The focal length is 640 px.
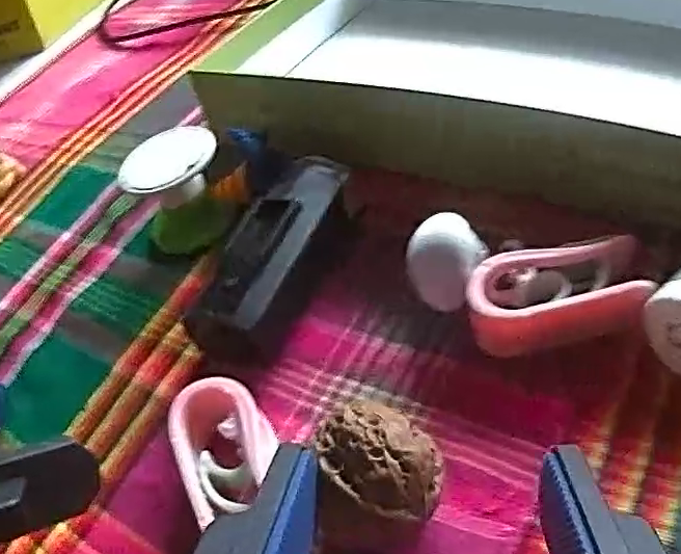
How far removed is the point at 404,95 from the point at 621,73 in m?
0.111

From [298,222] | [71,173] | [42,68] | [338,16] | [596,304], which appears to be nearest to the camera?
[596,304]

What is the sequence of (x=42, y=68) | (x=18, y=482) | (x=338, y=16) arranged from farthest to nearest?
(x=42, y=68)
(x=338, y=16)
(x=18, y=482)

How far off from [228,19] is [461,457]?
0.316 meters

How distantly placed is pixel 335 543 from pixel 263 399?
5.0 centimetres

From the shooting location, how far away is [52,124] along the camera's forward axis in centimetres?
32.5

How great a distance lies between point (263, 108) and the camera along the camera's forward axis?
22.7 cm

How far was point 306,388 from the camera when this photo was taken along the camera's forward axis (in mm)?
167

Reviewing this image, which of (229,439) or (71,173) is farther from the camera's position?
(71,173)

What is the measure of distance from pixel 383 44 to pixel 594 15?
104 millimetres

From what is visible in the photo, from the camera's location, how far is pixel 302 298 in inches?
7.14

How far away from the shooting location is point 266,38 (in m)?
0.266

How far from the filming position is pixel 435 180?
0.212 meters

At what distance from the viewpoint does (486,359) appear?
16.0 cm

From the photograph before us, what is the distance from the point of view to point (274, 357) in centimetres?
17.3

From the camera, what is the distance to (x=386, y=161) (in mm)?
217

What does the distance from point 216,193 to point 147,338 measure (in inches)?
2.16

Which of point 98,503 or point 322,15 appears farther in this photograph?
point 322,15

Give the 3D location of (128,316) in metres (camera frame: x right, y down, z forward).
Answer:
(-0.070, 0.012, 0.202)

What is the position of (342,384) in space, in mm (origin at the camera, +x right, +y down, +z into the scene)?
(0, 28, 165)

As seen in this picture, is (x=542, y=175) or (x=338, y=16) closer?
(x=542, y=175)

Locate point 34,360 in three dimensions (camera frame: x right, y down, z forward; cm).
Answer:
(-10.5, 2.7, 19.9)

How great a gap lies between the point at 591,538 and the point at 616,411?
64 mm
